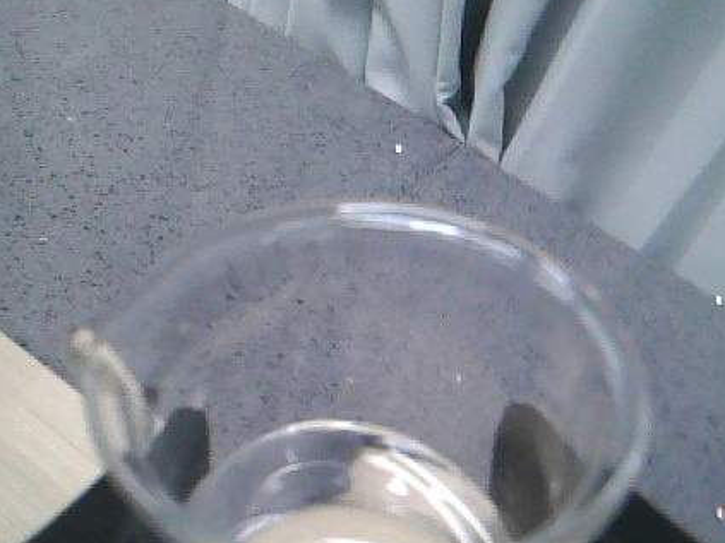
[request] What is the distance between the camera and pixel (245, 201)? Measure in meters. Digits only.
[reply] 0.435
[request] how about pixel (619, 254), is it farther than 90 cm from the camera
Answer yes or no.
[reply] No
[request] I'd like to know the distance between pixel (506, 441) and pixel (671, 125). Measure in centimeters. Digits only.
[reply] 44.3
